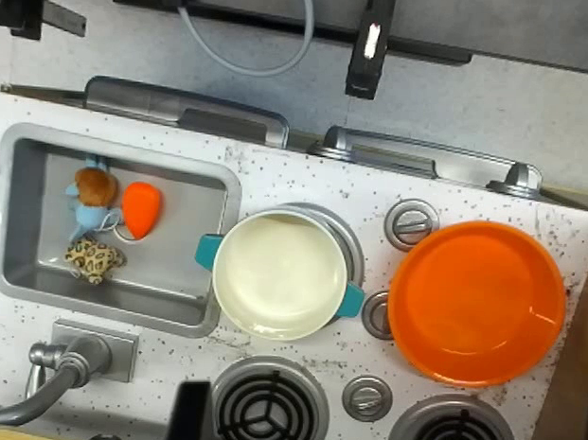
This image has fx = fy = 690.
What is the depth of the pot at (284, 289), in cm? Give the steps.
True size ≈ 13.1 cm
Edge pixels: (218, 302), (343, 249)
Size in pixels = √((343 - 218)² + (302 - 249)²) = 136 px
Depth = focal length × true size / size in pixels = 690 × 13.1 / 136 = 66.5 cm
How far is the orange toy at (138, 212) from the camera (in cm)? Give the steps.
True size ≈ 5.9 cm
Edge pixels: (133, 237), (146, 184)
Size in pixels = √((146 - 133)² + (237 - 184)²) = 55 px
Depth = focal length × true size / size in pixels = 690 × 5.9 / 55 = 74.0 cm
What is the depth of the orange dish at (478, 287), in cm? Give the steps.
True size ≈ 16.2 cm
Edge pixels: (388, 304), (564, 304)
Size in pixels = 564 - 388 = 176 px
Depth = focal length × true size / size in pixels = 690 × 16.2 / 176 = 63.5 cm
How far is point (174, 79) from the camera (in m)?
1.204
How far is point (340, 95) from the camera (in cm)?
116.6
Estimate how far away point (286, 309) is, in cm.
68.9
